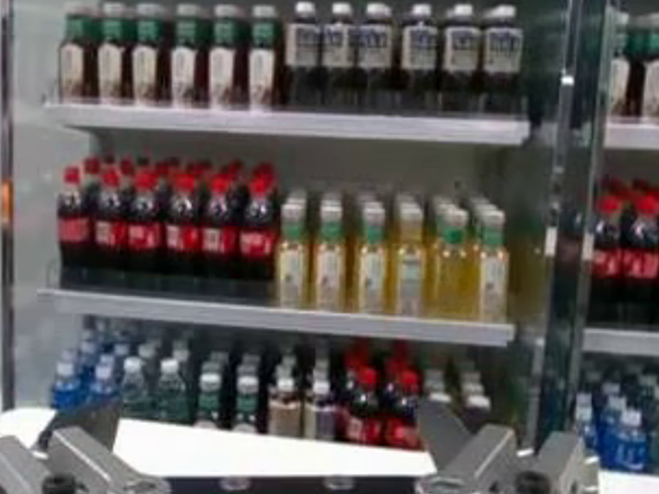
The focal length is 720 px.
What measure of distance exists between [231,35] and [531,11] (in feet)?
1.761

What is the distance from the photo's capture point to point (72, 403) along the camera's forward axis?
4.458ft

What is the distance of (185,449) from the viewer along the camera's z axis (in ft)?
1.949

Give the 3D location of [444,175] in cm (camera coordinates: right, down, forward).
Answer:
(24.7, -15.8, 163.1)

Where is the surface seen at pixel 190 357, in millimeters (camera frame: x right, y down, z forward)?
(-286, 226, 1442)

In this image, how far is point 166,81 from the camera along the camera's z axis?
1338mm

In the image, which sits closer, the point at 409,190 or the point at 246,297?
the point at 246,297

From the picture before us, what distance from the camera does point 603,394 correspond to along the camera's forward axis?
1.487m

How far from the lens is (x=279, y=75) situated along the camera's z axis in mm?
1345

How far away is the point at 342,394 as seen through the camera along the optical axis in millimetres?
1391

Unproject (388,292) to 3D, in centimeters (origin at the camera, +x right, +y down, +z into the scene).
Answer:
(10.3, 8.4, 135.6)

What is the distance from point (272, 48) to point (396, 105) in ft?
0.824

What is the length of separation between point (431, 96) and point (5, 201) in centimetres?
79.9

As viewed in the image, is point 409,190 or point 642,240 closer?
point 642,240

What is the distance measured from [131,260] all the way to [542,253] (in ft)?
2.413

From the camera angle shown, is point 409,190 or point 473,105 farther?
point 409,190

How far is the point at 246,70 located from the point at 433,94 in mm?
347

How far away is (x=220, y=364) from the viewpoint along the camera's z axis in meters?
1.436

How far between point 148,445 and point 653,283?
3.437ft

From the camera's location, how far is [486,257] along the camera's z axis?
1.339m

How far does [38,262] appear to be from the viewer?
1361 millimetres
